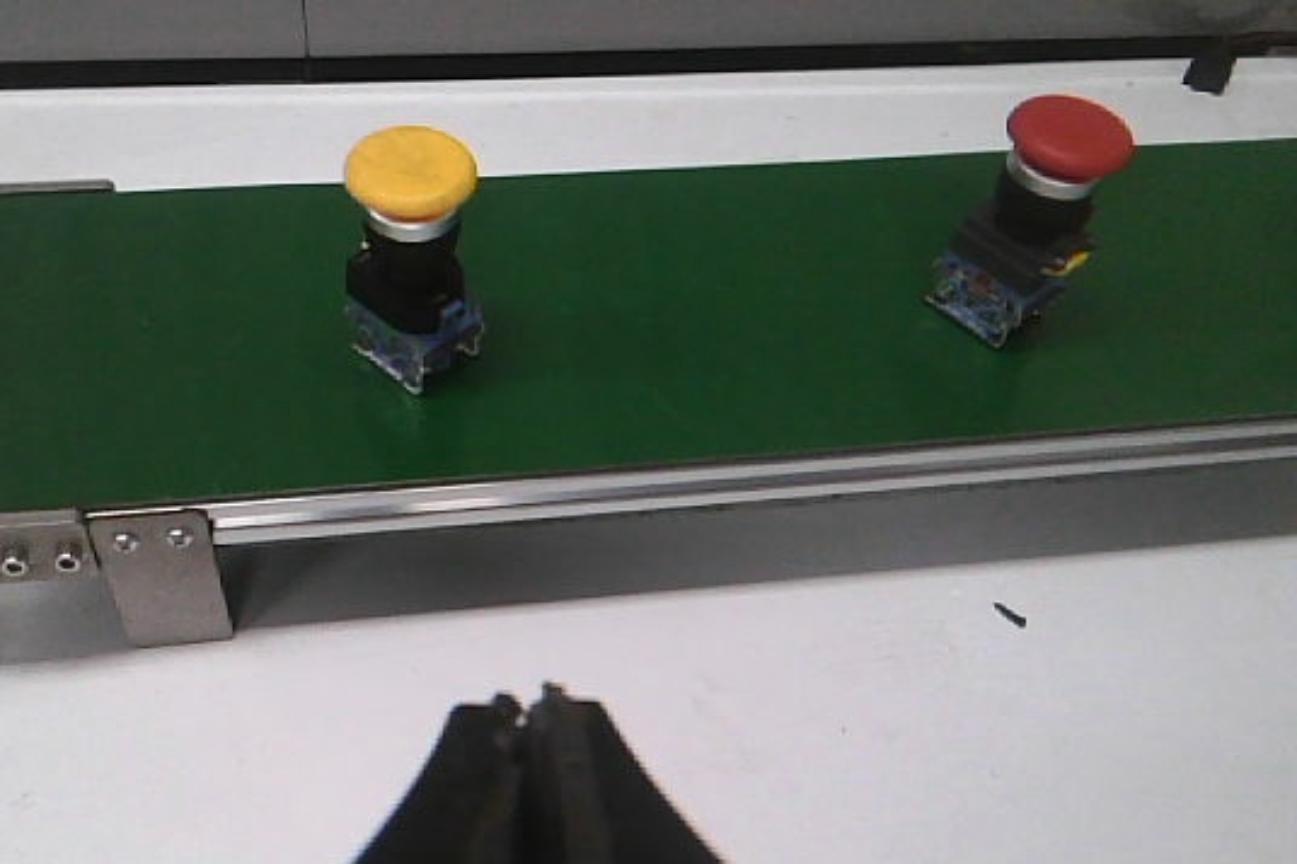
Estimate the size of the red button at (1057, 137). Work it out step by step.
Physical span ≈ 3.6 cm
Edge pixels: (1012, 137), (1131, 137)
Span in pixels = 1131 − 1012 = 119 px
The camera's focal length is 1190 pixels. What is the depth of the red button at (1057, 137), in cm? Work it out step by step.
Distance = focal length × physical span ÷ span in pixels = 1190 × 3.6 ÷ 119 = 36.0 cm
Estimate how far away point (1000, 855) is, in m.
0.380
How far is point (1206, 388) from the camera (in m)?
0.414
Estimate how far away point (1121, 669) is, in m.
0.427
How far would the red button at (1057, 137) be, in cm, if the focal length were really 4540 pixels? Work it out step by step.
Distance = focal length × physical span ÷ span in pixels = 4540 × 3.6 ÷ 119 = 137.3 cm
